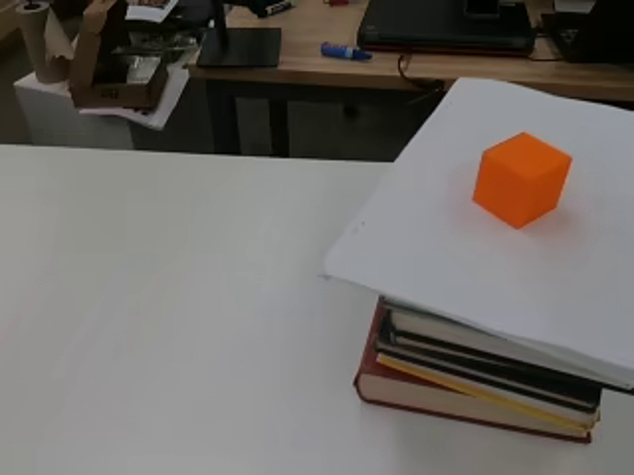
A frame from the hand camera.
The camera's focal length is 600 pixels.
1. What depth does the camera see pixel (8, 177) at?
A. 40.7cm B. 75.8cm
B
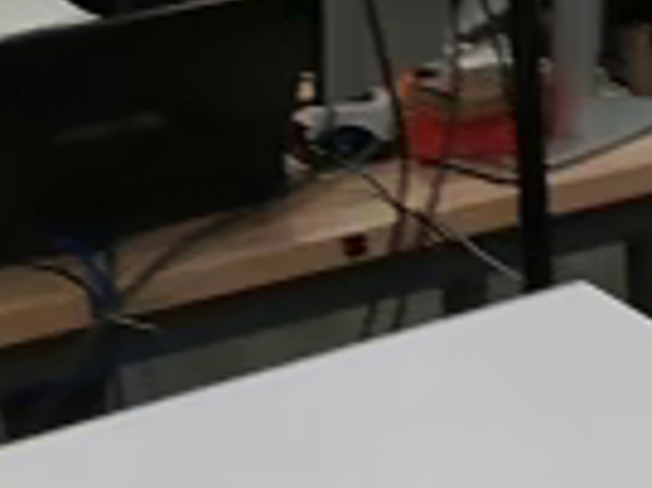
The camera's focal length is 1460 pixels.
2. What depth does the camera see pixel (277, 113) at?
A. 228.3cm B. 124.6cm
B
